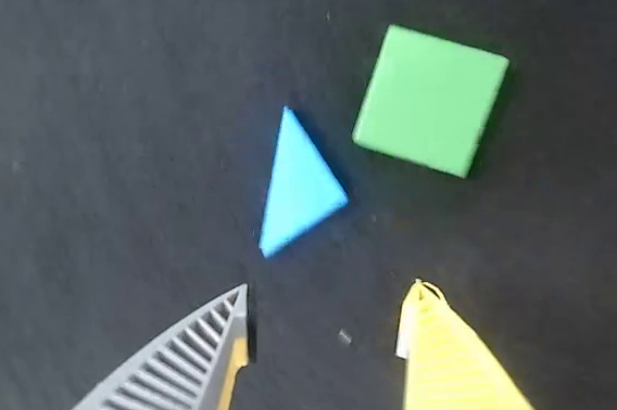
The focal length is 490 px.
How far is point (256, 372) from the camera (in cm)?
18.0
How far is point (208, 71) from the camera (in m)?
0.162
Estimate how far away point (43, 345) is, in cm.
19.8
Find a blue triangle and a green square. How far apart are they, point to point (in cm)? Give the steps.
Blue triangle: pixel (304, 193), depth ≈ 15.5 cm
Green square: pixel (432, 90), depth ≈ 14.0 cm
Gap in the image plane ≈ 4.5 cm
Depth gap = 15.5 - 14.0 = 1.5 cm
Distance = √(gap in the image plane² + depth gap²) = √(4.5² + 1.5²) = 4.7 cm
